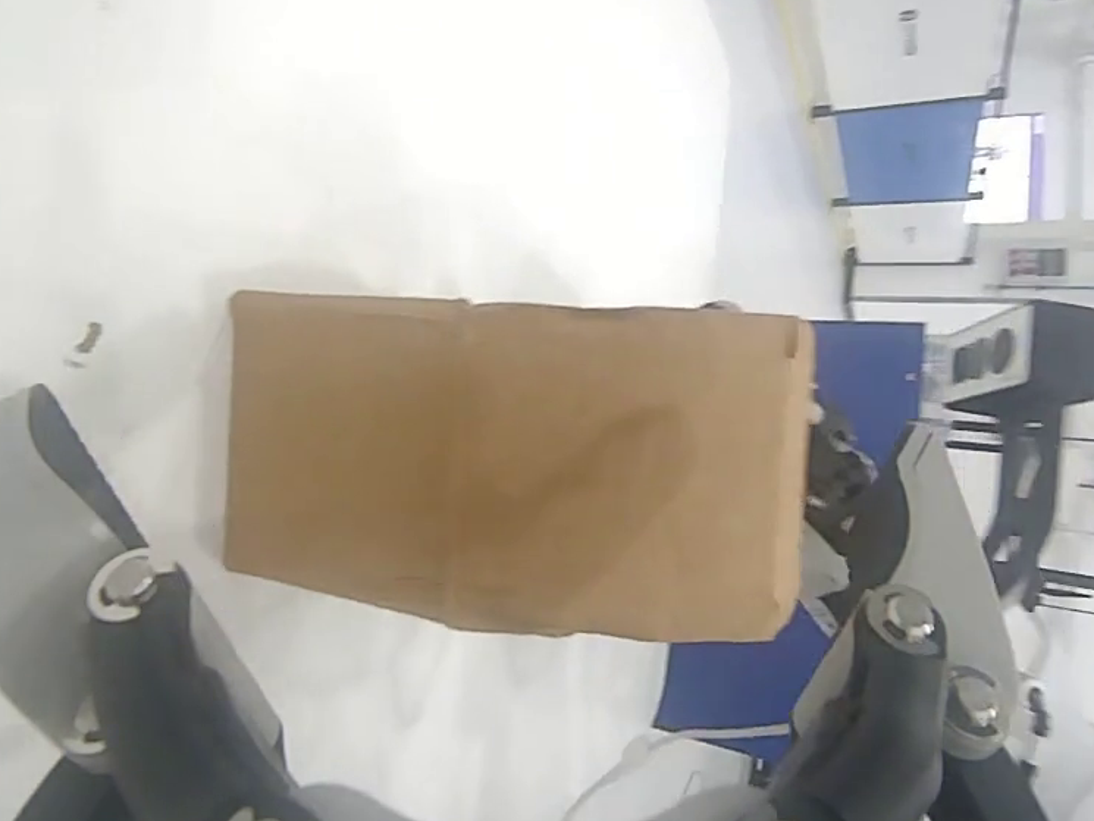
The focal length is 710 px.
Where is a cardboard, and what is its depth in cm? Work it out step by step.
Position in the image: (489, 467)
Opposite edges: (511, 630), (524, 305)
Size in pixels = √((524 - 511)² + (630 - 305)²) = 325 px
Physical size ≈ 7.5 cm
Distance from the camera = focal length × physical size / size in pixels = 710 × 7.5 / 325 = 16.4 cm
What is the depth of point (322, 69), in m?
0.220
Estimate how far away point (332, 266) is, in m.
0.229
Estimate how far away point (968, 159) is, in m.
4.458
